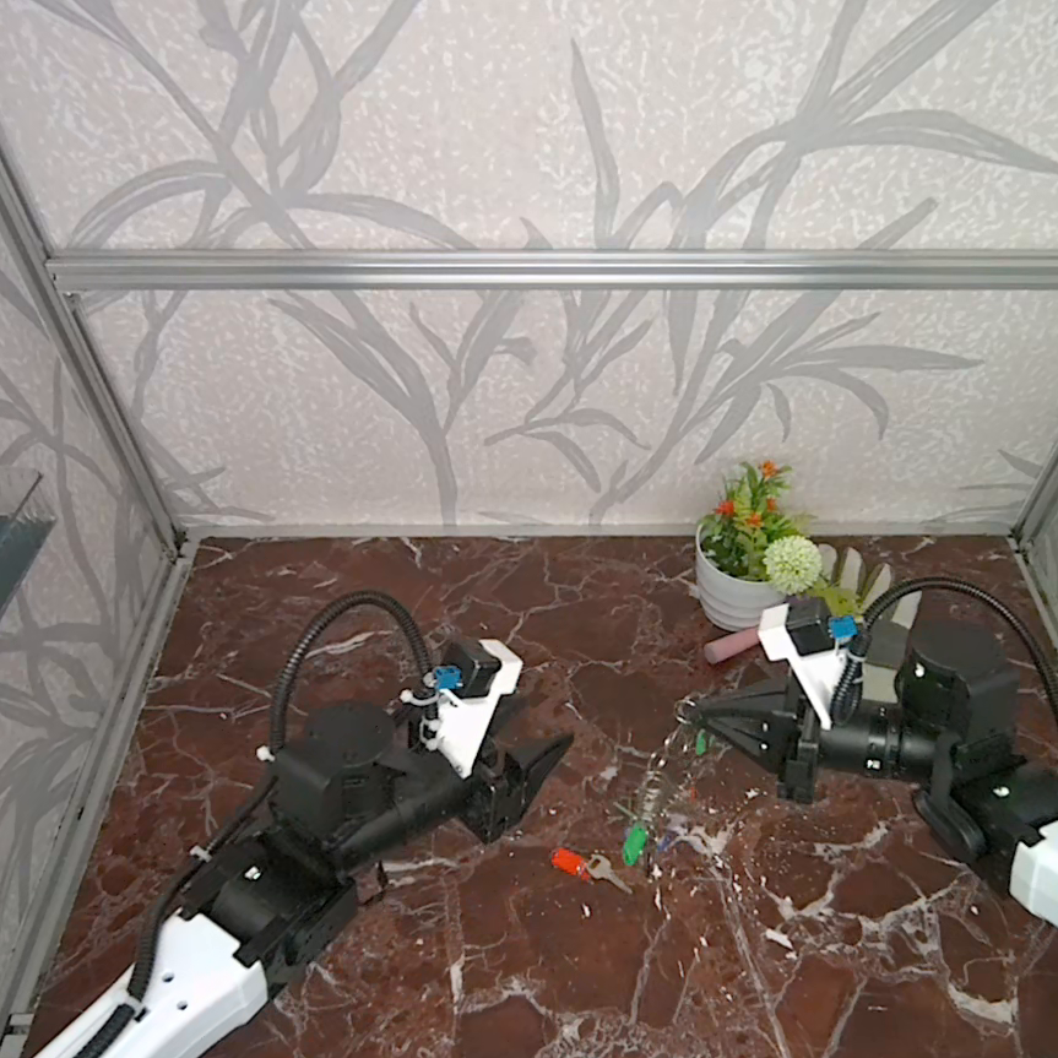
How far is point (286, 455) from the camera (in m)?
1.191
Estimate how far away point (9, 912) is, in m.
0.924
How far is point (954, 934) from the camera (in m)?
0.894
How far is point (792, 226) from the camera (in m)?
0.964
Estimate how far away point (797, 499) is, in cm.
125.8
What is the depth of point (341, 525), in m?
1.281
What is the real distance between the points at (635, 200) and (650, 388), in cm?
23.8
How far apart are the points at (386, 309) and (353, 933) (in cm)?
67.7
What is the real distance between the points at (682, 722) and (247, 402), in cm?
72.2
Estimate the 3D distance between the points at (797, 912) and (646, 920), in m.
0.152
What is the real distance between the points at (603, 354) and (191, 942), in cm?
79.9
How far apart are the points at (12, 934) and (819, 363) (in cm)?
109.6
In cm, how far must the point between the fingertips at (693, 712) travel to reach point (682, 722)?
1.5
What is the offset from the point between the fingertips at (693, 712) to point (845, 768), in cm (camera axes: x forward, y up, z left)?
-5.1, -3.5, -10.5
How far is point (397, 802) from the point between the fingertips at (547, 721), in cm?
15.3
